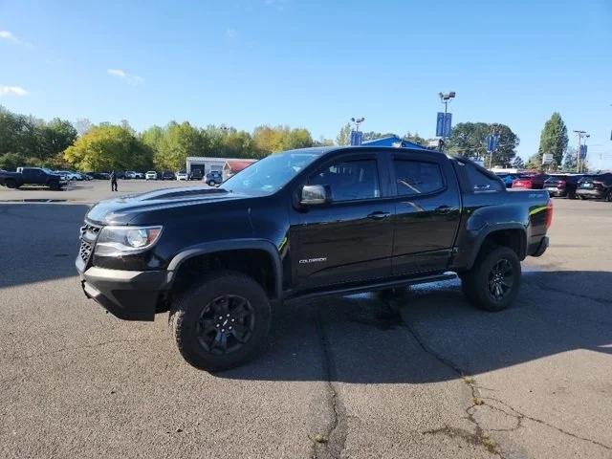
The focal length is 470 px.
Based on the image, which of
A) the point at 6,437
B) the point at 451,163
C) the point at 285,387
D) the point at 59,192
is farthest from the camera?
the point at 59,192

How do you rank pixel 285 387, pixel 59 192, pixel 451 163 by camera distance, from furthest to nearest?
pixel 59 192 > pixel 451 163 > pixel 285 387

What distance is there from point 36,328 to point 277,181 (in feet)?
9.46

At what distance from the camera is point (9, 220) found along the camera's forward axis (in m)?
13.9

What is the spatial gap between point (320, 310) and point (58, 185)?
35.2 metres

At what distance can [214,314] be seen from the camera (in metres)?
3.94

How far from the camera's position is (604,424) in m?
3.32

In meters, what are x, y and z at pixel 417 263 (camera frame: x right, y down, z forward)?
(1.20, 0.37, 5.11)

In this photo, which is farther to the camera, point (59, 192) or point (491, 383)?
point (59, 192)

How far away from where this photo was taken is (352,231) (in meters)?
4.52

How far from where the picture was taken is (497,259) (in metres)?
5.68

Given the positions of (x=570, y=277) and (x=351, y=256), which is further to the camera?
(x=570, y=277)

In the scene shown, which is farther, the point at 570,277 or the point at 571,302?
the point at 570,277

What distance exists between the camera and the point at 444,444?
3.01 metres

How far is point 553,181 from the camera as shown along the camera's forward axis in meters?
33.8

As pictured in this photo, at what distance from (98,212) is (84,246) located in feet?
1.15

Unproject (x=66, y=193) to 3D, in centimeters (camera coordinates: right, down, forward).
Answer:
(-1546, -231, 3058)

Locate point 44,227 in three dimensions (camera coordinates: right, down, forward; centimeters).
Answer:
(-690, -6, 1250)

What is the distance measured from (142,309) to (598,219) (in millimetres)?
18592

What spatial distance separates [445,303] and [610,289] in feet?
9.86

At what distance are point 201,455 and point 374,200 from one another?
2834mm

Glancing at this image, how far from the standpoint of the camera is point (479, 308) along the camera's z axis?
5.80m

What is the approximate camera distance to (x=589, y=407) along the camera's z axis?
355 cm
